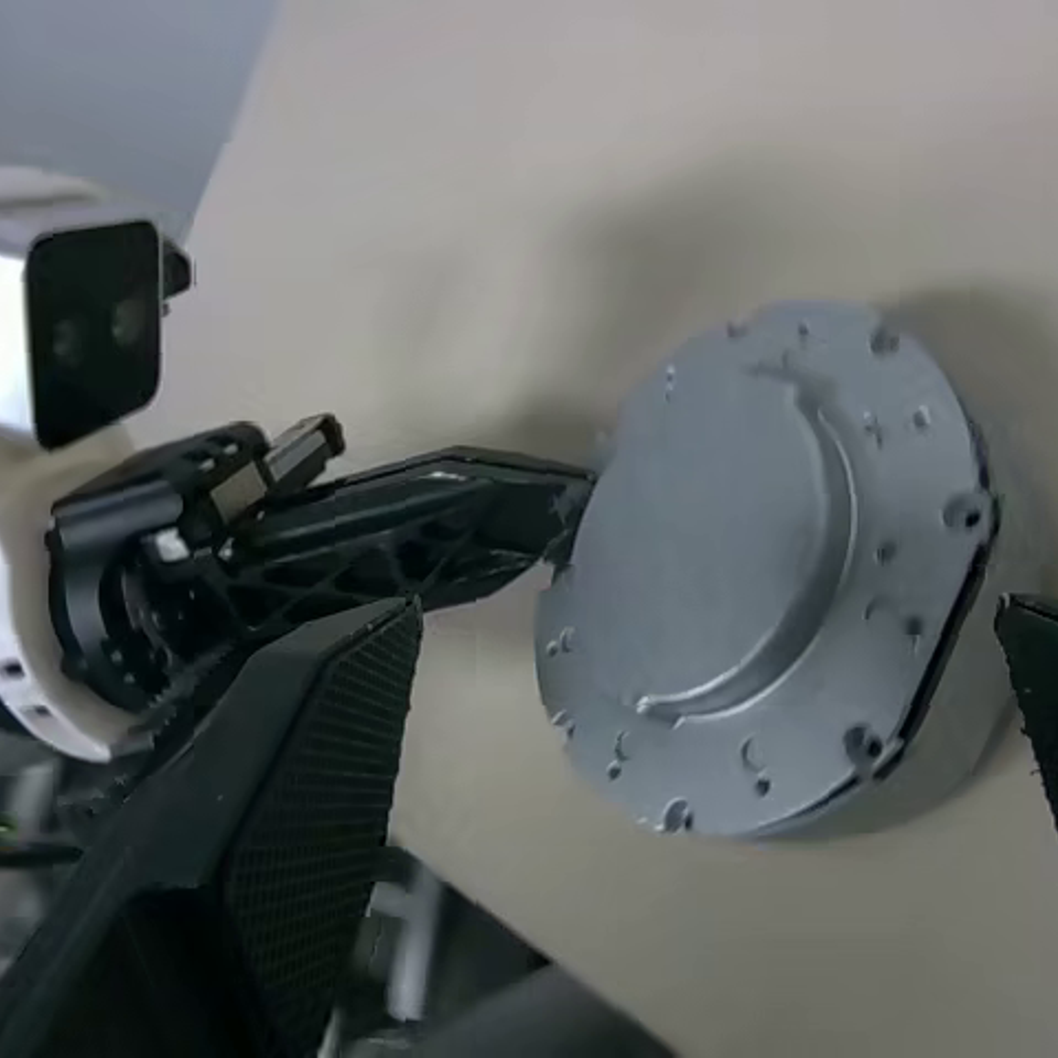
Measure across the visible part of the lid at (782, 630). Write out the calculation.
Actual span: about 8.2 cm
Edges: (695, 833), (909, 335)
Apparent span = sqrt((909 - 695)^2 + (833 - 335)^2) = 542 px
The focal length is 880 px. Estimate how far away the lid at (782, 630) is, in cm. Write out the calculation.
Distance = focal length * actual span / apparent span = 880 * 8.2 / 542 = 13.3 cm
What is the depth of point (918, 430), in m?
0.124
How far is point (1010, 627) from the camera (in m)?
0.095
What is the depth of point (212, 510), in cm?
16.3
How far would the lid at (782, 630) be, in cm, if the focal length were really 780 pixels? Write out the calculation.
Distance = focal length * actual span / apparent span = 780 * 8.2 / 542 = 11.8 cm
